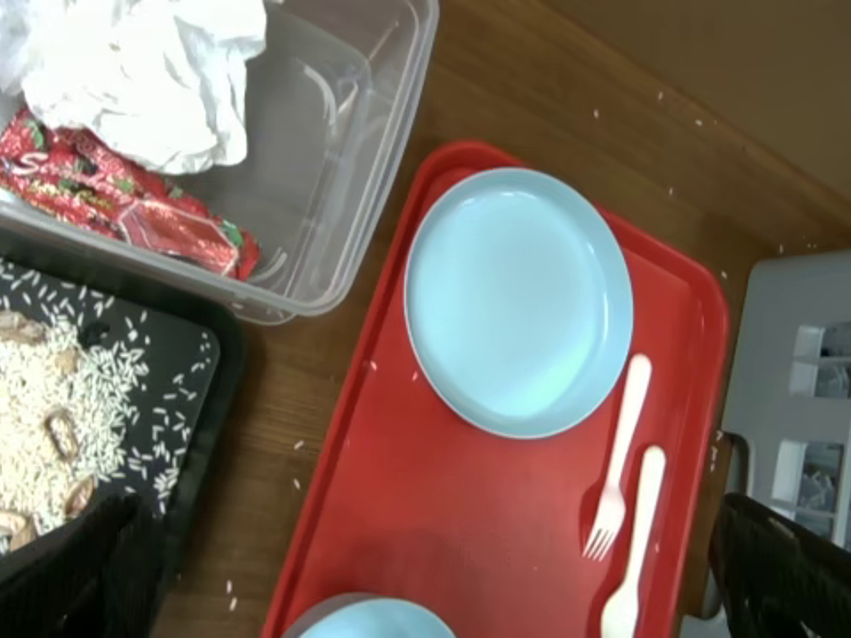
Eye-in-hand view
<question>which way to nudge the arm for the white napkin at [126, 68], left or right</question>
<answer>left</answer>
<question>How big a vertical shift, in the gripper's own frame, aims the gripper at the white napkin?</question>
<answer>up: 6.0 cm</answer>
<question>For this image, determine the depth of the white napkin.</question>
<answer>28.1 cm</answer>
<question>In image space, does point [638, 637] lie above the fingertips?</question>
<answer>no</answer>
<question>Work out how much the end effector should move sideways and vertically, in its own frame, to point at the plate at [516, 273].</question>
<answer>right: 5.6 cm, down: 7.8 cm</answer>
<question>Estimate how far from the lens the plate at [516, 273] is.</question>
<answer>41.0 cm</answer>
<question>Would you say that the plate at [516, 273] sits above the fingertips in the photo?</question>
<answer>yes</answer>
